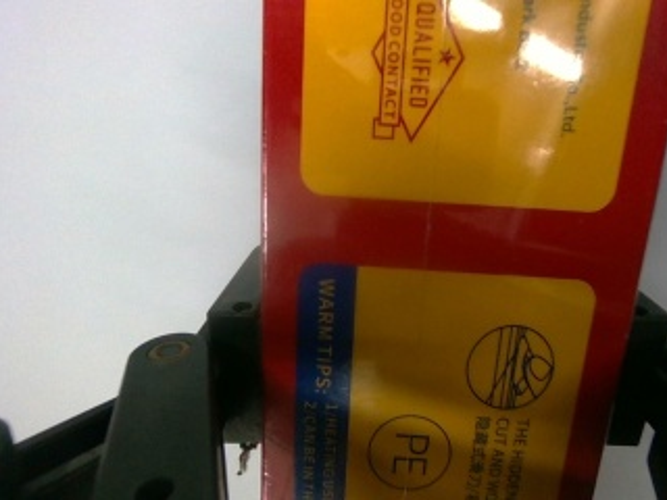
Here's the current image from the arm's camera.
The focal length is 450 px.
Operator: For this image, is the box at x=449, y=251 less than 1 inch away from the camera? (yes/no)
Robot: No.
Operator: Find the real distance, not the image one, between the spot at x=319, y=248 and the spot at x=367, y=86. Give it in inches. No need to be exact.
Robot: Around 1 inch.
Operator: How far away does the spot at x=294, y=321 sit from the point where this was shot? Give it in inches. No need to be exact.
Robot: Around 3 inches.
Operator: Work out how far the spot at x=367, y=86 is from the camera's viewpoint. Give it in inches. No need to be exact.
Robot: Around 2 inches.
Operator: Give me the range from the camera to the spot at x=578, y=240. Give it in inches. No need to be exact.
Robot: Around 2 inches.
Operator: how far is the box at x=449, y=251 from the spot at x=294, y=321 in real life
Give it in inches. No need to be exact.
Robot: Around 1 inch.
Operator: Where along the depth axis is the spot at x=338, y=396, counting from the camera? Give it in inches. No need to be exact.
Robot: Around 3 inches.
Operator: Camera distance of the spot at x=290, y=457? Give it in inches. No need to be exact.
Robot: Around 3 inches.
